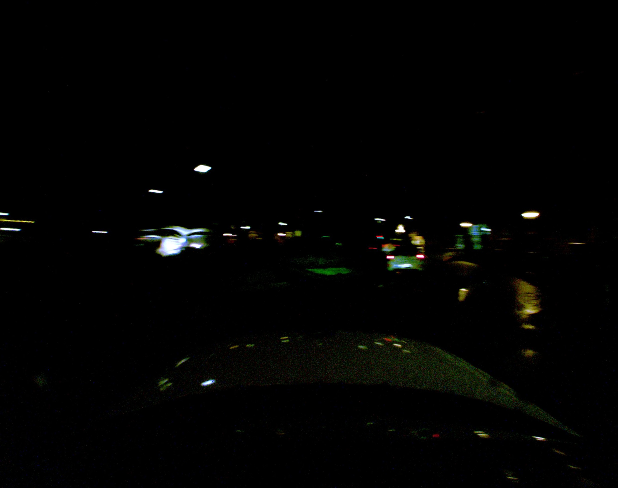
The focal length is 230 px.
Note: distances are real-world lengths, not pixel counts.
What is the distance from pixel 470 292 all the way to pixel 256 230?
5746 centimetres

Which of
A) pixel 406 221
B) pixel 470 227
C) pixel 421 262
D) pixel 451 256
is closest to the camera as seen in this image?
pixel 421 262

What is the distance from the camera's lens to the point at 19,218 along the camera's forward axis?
38278 millimetres

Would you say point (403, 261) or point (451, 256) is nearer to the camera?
point (403, 261)

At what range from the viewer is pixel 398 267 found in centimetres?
1092

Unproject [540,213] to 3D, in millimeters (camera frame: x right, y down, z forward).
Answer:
(17447, -2190, 17758)

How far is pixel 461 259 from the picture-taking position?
70.0ft

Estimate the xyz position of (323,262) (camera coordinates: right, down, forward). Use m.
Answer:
(0.55, 1.08, 12.72)

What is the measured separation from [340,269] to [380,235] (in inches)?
1231

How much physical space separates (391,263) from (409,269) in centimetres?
85

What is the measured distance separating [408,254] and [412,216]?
101ft

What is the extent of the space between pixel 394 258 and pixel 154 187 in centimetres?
1086

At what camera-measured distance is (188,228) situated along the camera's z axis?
2175 centimetres

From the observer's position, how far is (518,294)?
6.97 meters

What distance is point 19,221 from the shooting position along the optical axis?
38191 mm

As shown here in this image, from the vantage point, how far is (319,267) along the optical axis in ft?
40.6

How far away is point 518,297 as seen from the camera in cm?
662

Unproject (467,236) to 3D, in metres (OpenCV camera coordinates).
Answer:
(19.10, -0.79, 28.56)

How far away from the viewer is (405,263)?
1077cm

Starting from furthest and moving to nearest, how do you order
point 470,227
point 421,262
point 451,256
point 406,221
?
point 406,221 → point 470,227 → point 451,256 → point 421,262

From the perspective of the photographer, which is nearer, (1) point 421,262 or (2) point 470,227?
(1) point 421,262

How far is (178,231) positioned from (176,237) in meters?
0.56
